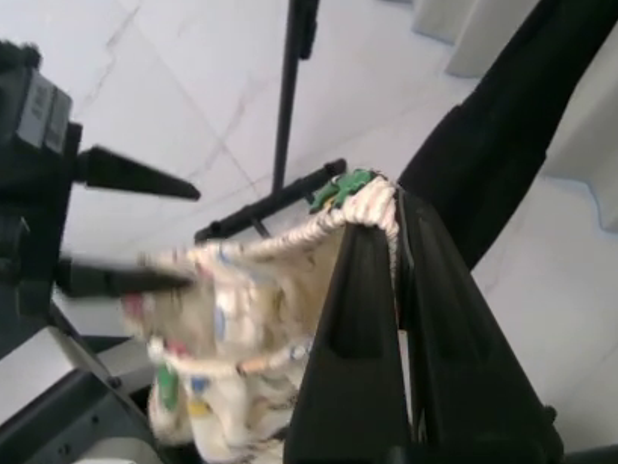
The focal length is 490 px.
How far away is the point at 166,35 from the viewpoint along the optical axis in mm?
1307

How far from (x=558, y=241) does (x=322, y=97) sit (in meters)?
0.71

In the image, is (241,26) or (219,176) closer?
(219,176)

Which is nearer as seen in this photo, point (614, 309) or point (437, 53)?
point (614, 309)

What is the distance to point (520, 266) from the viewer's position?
1.14 m

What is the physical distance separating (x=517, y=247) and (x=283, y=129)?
663 millimetres

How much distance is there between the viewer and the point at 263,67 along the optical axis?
1306mm

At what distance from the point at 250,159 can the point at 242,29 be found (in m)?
0.43

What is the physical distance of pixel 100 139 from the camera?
114.7 cm

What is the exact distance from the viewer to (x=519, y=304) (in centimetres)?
109.7

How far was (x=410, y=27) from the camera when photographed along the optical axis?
4.743ft

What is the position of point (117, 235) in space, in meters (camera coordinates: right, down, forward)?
(-0.397, 0.005, 1.052)

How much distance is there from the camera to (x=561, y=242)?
1183 millimetres

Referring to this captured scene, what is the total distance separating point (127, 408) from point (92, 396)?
0.106 ft

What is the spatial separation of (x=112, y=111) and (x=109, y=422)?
0.90m

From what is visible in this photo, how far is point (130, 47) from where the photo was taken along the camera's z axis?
1.27m

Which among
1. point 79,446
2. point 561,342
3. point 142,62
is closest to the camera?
point 79,446

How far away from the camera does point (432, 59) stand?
1405 mm

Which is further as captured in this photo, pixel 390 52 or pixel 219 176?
pixel 390 52

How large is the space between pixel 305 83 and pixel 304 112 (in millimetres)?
100

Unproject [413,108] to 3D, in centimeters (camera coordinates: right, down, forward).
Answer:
(28.9, -34.3, 132.3)

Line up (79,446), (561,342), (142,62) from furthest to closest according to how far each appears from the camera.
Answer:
(142,62), (561,342), (79,446)

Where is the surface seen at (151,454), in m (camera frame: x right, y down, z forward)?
(-0.138, 0.197, 0.448)
